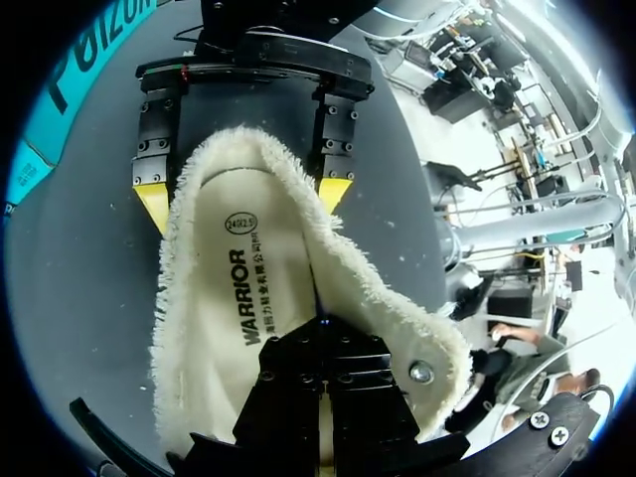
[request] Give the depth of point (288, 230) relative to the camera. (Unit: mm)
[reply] Estimated at 108 mm.
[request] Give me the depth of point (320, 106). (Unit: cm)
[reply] Depth: 10.4 cm.
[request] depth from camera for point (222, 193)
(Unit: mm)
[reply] Estimated at 101 mm.
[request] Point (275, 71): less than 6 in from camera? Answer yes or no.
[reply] yes
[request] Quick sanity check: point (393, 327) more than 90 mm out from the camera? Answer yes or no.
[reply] no
